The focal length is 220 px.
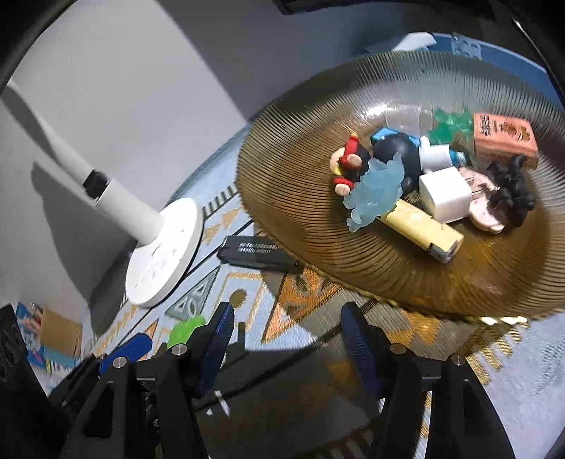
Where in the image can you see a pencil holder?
(60,332)

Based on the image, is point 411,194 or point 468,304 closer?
point 468,304

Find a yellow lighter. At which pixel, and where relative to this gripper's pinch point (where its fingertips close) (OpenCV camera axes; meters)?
[420,230], offset (0.074, -0.048, -0.026)

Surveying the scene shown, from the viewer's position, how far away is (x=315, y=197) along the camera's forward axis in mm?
157

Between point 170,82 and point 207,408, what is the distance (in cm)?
36.8

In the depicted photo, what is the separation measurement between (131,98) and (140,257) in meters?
0.227

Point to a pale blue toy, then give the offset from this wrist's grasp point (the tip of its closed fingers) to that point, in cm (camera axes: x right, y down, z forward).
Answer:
[374, 191], offset (5.0, -7.0, -1.6)

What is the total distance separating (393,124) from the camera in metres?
0.155

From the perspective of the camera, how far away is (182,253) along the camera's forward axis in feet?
0.678

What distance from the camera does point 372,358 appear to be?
0.072m

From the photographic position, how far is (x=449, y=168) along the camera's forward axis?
0.335ft

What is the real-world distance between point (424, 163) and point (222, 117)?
10.91 inches

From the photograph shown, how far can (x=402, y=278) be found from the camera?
0.115 metres

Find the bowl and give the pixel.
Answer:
(317, 247)

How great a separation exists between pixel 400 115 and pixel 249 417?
0.265m

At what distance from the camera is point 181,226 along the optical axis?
23.5 centimetres

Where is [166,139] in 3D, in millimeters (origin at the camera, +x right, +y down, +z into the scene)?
(-171, -160, 251)

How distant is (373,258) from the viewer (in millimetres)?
130

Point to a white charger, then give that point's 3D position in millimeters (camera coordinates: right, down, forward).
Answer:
[445,194], at (93, -32, 98)

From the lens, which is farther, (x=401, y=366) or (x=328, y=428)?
(x=328, y=428)

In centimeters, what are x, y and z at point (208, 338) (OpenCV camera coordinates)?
(-3.3, 3.8, 8.5)

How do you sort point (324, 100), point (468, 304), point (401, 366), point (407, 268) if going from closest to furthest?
point (401, 366), point (468, 304), point (407, 268), point (324, 100)
